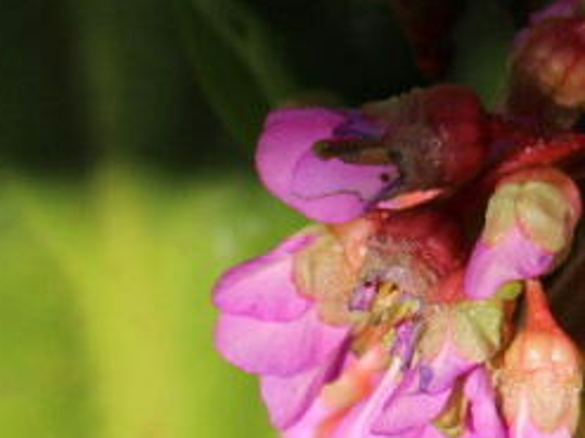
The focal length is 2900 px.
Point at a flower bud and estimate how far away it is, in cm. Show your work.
Position in the image: (524, 230)
Endpoints: (472, 297), (564, 174)
Apparent size = sqrt((564 - 472)^2 + (297 - 174)^2) = 154 px
Physical size ≈ 1.3 cm
Distance from the camera = focal length * physical size / apparent size = 2900 * 1.3 / 154 = 24.5 cm
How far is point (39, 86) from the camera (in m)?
0.34
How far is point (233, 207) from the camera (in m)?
0.35
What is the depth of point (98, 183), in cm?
35.1
